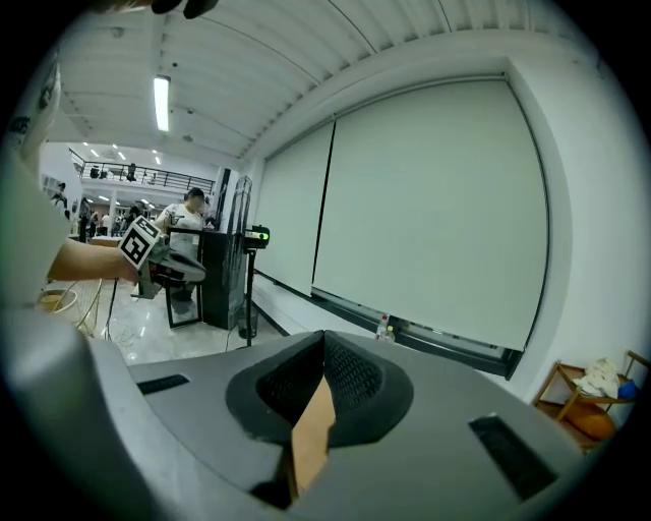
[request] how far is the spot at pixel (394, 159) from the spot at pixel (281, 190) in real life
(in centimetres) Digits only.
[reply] 160
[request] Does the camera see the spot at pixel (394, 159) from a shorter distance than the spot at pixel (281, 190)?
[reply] yes
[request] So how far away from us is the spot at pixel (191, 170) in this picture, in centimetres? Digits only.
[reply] 531
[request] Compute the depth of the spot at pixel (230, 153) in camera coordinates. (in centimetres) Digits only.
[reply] 277
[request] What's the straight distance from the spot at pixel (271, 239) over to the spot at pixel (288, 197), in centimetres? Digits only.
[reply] 65
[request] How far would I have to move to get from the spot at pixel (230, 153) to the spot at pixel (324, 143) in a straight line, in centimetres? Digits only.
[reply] 272
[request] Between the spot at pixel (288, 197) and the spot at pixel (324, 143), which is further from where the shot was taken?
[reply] spot at pixel (288, 197)
